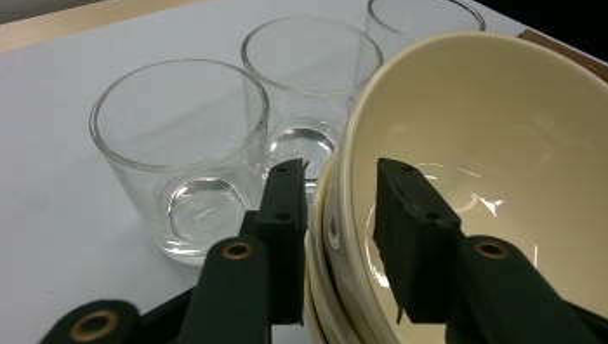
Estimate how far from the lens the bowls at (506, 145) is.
Around 15.3 centimetres
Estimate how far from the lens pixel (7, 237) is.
Around 21.0 centimetres
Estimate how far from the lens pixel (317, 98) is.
Around 17.7 centimetres
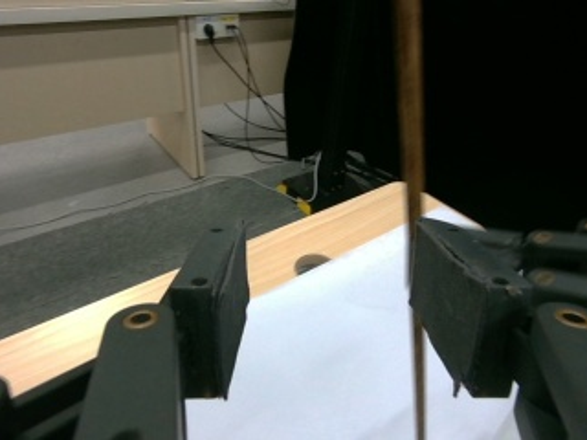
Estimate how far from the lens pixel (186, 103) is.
Around 160.4 centimetres
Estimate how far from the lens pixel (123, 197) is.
Around 167.8 centimetres
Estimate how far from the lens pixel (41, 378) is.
Around 33.9 centimetres
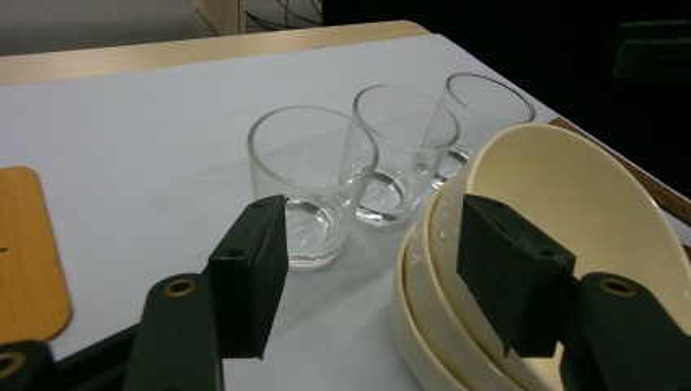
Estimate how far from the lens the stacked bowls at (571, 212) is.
Around 19.2 centimetres
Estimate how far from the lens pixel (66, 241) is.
Around 22.2 centimetres
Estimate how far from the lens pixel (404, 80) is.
Around 45.3 centimetres
